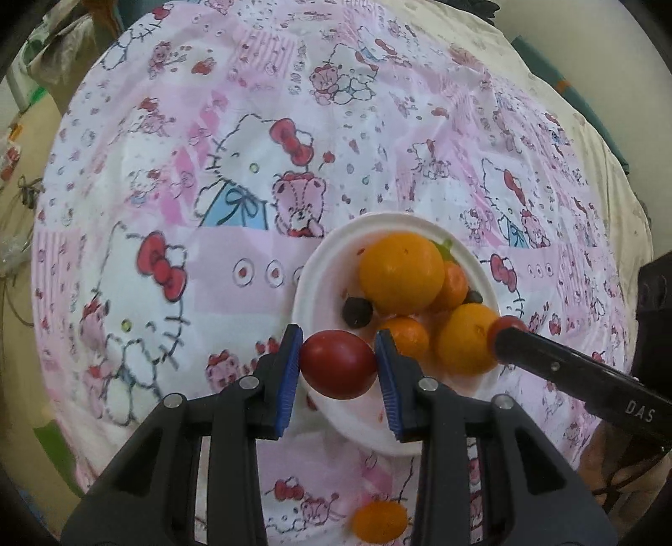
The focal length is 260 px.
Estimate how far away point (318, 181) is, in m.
0.211
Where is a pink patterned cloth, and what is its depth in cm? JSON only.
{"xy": [232, 131], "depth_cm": 20.1}
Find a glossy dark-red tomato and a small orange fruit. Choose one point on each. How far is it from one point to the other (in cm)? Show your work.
Glossy dark-red tomato: at (337, 363), depth ≈ 10.1 cm
Small orange fruit: at (402, 274), depth ≈ 16.8 cm
Difference in the image plane ≈ 5.6 cm
Depth difference = 16.8 − 10.1 = 6.7 cm
Total distance = √(difference in the image plane² + depth difference²) = √(5.6² + 6.7²) = 8.7 cm
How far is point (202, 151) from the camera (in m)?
0.182
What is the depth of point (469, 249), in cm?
22.9
